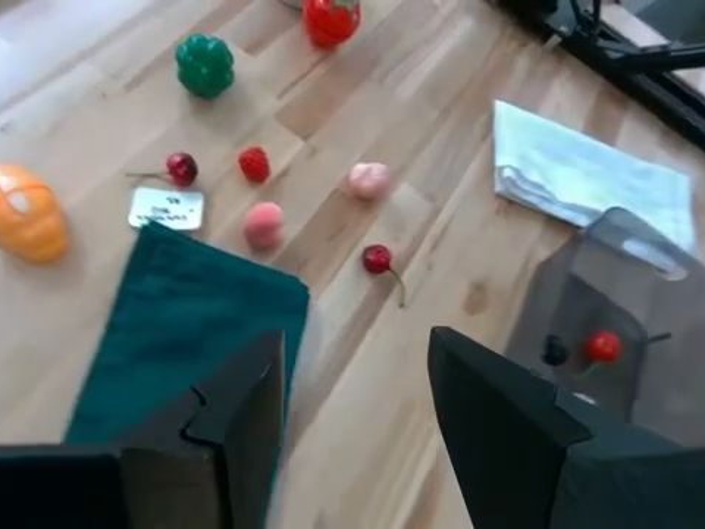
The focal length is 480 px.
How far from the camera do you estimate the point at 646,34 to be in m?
0.68

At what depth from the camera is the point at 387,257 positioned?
378 millimetres

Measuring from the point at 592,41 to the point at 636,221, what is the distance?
1.095 feet

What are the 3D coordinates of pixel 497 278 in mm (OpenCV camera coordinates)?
(127, 12, 430)

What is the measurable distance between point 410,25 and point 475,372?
1.786 feet

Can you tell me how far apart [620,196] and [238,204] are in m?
0.41

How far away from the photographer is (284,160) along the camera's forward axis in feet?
1.31

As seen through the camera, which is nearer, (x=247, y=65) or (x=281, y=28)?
(x=247, y=65)

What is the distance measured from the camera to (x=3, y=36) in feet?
1.16

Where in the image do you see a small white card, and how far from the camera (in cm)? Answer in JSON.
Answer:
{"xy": [168, 209], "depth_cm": 34.1}

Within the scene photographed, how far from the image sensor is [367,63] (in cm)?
48.9

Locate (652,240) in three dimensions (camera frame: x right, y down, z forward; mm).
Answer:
(248, -20, 409)

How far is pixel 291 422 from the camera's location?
0.31 m

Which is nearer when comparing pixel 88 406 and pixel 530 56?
pixel 88 406

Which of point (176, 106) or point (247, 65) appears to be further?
point (247, 65)

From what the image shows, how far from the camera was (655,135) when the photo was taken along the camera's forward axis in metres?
0.62

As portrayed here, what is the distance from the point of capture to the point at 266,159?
375 mm

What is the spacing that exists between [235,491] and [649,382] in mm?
469
